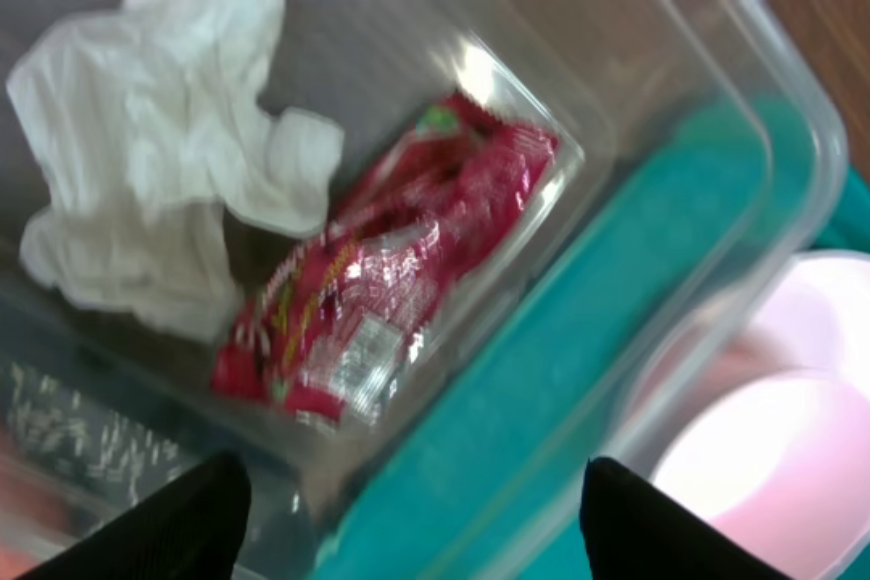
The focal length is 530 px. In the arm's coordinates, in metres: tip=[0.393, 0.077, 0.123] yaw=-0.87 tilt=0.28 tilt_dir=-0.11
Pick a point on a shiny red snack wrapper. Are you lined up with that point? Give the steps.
Shiny red snack wrapper: at (324, 340)
Spot straight below the gripper: (356, 307)
Gap right in the image ≈ -0.012 m
Gap up in the image ≈ -0.013 m
Image right, in the arm's axes = (cos(yaw), sin(yaw)) = (cos(-0.87), sin(-0.87)) = (0.645, -0.764)
Image up, in the arm's axes = (-sin(yaw), cos(yaw)) = (0.764, 0.645)
Move = gap right × image right + gap up × image up = -0.012 × (0.645, -0.764) + (-0.013) × (0.764, 0.645) = (-0.018, 0.001) m
Target = tip + move = (0.393, 0.077) + (-0.018, 0.001) = (0.375, 0.078) m
Distance to move = √((-0.018)² + 0.001²) = 0.018 m
Lined up (within 0.02 m)? 0.018 < 0.02, so yes
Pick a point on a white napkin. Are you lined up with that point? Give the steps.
White napkin: at (160, 145)
Spot straight below the gripper: (356, 307)
Gap right in the image ≈ -0.060 m
Gap up in the image ≈ 0.058 m
Image right, in the arm's axes = (cos(yaw), sin(yaw)) = (cos(-0.87), sin(-0.87)) = (0.645, -0.764)
Image up, in the arm's axes = (-sin(yaw), cos(yaw)) = (0.764, 0.645)
Move = gap right × image right + gap up × image up = -0.060 × (0.645, -0.764) + 0.058 × (0.764, 0.645) = (0.006, 0.083) m
Target = tip + move = (0.393, 0.077) + (0.006, 0.083) = (0.399, 0.160) m
Distance to move = √(0.006² + 0.083²) = 0.083 m
Lined up (within 0.02 m)? 0.083 ≥ 0.02, so no
